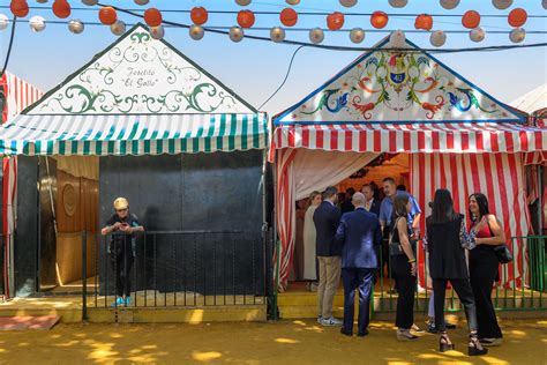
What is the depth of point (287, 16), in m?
7.531
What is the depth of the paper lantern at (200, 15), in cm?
758.2
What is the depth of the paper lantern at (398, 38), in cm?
846.1
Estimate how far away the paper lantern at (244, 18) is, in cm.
769.5
